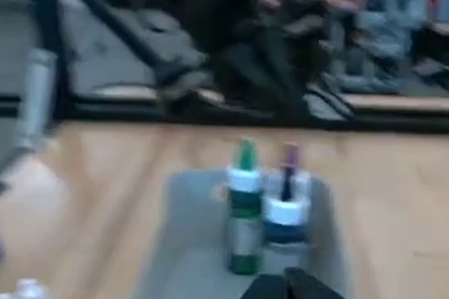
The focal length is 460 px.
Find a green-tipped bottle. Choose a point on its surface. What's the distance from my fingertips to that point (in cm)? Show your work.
Where the fingertips would meet: at (283, 283), depth ≈ 10.9 cm
Green-tipped bottle: at (244, 175), depth ≈ 35.5 cm
Ahead = object depth − fingertip depth = 35.5 − 10.9 = 24.6 cm
Right of the fingertips ≈ -0.6 cm
Down from the fingertips ≈ -4.2 cm
Straight-line distance = √(ahead² + right² + down²) = √(24.6² + (-0.6)² + (-4.2)²) = 25.0 cm
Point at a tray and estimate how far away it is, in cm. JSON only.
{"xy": [187, 295], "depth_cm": 37.9}
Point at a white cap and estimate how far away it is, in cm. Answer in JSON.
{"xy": [30, 289], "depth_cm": 32.1}
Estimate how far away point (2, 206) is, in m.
0.499
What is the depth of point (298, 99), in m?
0.395
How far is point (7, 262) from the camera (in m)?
0.414
